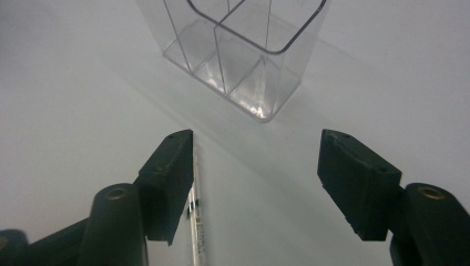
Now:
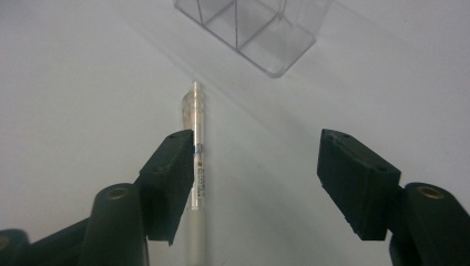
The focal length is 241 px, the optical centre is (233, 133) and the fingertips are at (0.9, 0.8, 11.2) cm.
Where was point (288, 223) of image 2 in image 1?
out of view
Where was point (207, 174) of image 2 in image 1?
[206, 228]
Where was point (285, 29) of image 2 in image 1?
[271, 71]
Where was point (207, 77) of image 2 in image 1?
[199, 126]
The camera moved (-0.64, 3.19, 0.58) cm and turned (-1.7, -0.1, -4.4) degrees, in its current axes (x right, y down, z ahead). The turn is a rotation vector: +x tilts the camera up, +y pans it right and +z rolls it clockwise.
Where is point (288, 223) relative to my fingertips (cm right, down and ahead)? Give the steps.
In image 1: out of view, so can't triangulate
Estimated depth ≈ 15.4 cm
Right of the camera = (x - centre x) · depth / focal length = (288 - 233) · 15.4 / 241 = 3.5 cm
Down from the camera = (y - centre y) · depth / focal length = (223 - 133) · 15.4 / 241 = 5.8 cm
Offset = (right, down, depth) - fingertips = (3.5, 5.8, 15.4) - (0.9, 0.8, 11.2) = (2.6, 5.0, 4.2) cm
Is that point where the fingertips would close? no
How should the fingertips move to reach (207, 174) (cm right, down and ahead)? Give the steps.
In image 1: (206, 228)
Lens distortion: small
With the camera's turn undone = (206, 228) rotated by (1.7, 0.1, 4.4) degrees = (200, 218)
Disparity in y = 218 - 174 = 44 px
Pixels from centre = 218 - 133 = 85 px
Depth = (focal length · move down - pixels from centre · move ahead) / disparity = (241 · 3.19 - 85 · 0.58) / 44 = (768.79 - 49.3) / 44 = 719.49 / 44 = 16.4 cm
Right of the camera = (x - centre x) · depth / focal length = (207 - 233) · 16.4 / 241 = -1.8 cm
Down from the camera = (y - centre y) · depth / focal length = (174 - 133) · 16.4 / 241 = 2.8 cm
Offset = (right, down, depth) - fingertips = (-1.8, 2.8, 16.4) - (0.9, 0.8, 11.2) = (-2.7, 2.0, 5.2) cm
Is that point where the fingertips would close? no
